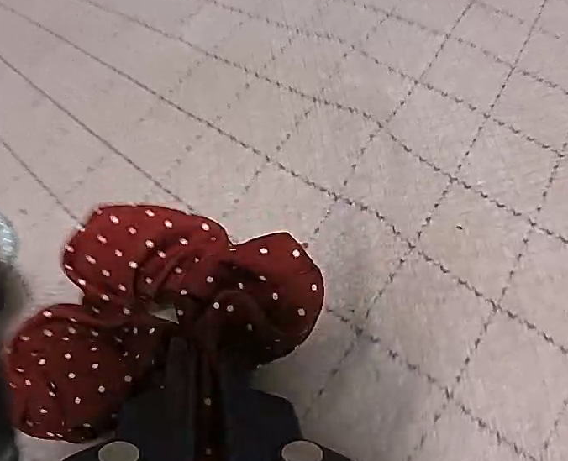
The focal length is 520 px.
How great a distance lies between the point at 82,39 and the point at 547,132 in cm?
25.3

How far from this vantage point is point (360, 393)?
0.469ft

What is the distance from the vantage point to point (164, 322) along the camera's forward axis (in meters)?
0.125

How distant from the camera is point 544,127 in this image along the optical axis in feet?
0.604

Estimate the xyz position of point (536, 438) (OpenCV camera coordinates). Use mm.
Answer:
(73, 58, 125)

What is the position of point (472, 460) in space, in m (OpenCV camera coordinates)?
(0.054, 0.062, 0.126)

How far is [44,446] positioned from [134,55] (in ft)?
0.648

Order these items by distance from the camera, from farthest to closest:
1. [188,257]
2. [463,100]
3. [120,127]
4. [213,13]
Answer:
[213,13], [120,127], [463,100], [188,257]

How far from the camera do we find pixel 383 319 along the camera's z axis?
0.507ft

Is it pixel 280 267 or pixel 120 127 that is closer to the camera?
pixel 280 267

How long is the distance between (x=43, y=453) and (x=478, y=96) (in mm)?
209

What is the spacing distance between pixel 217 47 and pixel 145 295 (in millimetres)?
155

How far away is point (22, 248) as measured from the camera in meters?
0.193

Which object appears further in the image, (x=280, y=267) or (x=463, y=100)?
(x=463, y=100)

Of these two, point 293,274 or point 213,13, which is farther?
point 213,13

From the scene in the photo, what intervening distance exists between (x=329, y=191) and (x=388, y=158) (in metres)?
0.026

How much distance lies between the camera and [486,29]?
0.723 ft

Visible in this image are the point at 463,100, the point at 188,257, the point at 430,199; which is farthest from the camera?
the point at 463,100

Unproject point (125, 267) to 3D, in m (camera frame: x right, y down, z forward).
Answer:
(-0.044, 0.010, 0.139)

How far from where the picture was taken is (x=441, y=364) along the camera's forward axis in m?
0.143

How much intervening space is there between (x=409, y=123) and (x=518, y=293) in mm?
79

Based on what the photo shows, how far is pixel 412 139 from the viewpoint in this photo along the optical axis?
191 mm

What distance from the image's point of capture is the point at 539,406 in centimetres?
13.0
